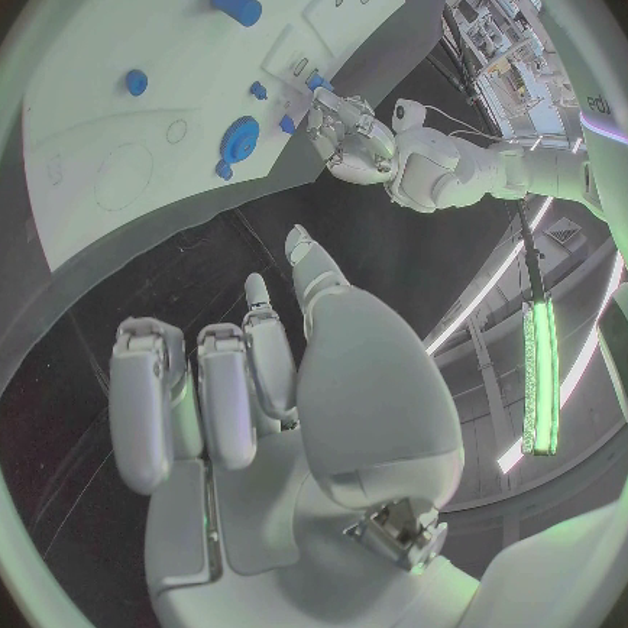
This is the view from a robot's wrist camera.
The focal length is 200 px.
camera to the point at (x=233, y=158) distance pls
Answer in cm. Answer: 22.6 centimetres
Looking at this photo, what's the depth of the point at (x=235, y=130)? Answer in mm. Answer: 193 millimetres
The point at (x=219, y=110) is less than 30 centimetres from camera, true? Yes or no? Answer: Yes
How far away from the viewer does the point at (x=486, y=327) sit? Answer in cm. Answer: 243.4 centimetres
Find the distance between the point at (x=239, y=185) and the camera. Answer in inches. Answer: 13.4 inches
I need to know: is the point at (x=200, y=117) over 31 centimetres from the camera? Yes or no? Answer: No
